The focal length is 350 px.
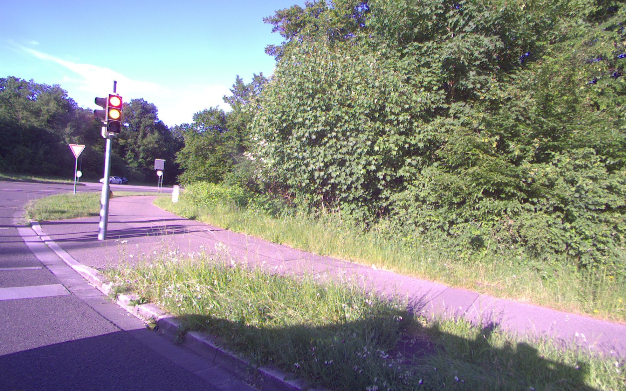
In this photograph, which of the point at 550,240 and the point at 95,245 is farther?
the point at 95,245

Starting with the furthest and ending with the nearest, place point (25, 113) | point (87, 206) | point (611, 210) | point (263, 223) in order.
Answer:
point (25, 113)
point (87, 206)
point (263, 223)
point (611, 210)

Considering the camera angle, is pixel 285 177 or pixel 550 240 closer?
pixel 550 240

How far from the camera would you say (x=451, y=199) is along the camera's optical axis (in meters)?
8.15

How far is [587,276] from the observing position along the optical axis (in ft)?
21.5

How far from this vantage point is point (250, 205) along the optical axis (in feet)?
48.2

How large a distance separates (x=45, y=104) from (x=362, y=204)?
75.4 meters

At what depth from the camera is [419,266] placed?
24.0 feet

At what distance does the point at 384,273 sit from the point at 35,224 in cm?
903

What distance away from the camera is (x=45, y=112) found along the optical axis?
62396mm

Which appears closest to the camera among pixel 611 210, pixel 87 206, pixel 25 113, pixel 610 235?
pixel 610 235

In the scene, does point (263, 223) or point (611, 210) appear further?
point (263, 223)

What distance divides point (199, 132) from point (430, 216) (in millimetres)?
24713

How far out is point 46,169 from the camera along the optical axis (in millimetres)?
61100

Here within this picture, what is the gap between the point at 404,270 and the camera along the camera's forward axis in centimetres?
720

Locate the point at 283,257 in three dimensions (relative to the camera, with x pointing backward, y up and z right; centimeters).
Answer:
(-766, -132, -64)

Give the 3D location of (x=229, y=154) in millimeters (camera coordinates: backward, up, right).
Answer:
(-29663, 3313, -7033)

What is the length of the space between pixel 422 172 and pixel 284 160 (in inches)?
181

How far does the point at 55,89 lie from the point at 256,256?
78.2 m

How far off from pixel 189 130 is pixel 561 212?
26856mm

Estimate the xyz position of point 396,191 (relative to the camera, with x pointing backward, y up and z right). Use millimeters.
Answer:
(-10553, 115, 2561)

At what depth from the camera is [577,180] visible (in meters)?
6.72

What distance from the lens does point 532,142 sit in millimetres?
7130
